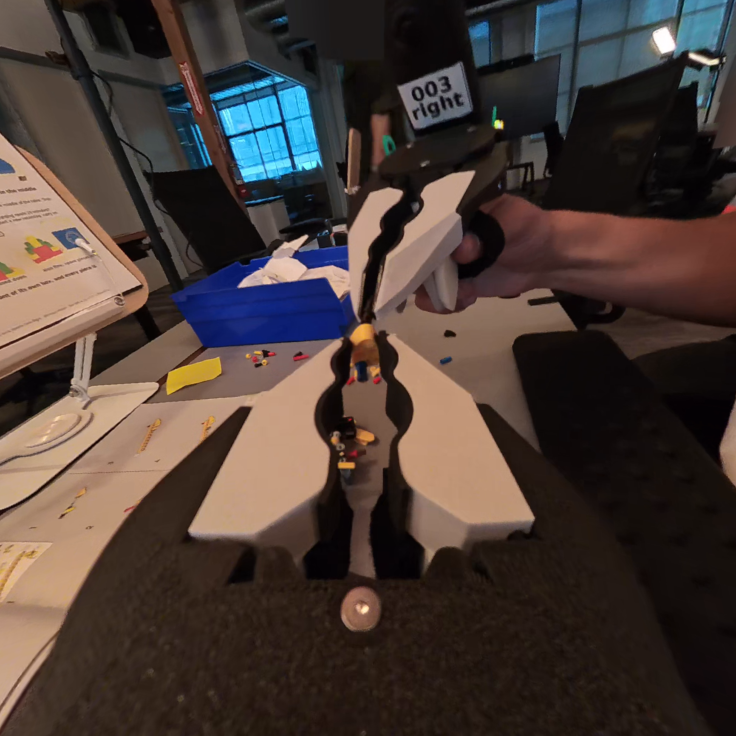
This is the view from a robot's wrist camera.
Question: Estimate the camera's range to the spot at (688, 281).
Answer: about 0.278 meters

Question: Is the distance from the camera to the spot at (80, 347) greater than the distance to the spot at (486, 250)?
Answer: yes

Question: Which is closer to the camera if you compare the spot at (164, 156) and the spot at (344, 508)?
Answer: the spot at (344, 508)

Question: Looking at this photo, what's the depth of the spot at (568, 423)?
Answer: about 0.271 meters

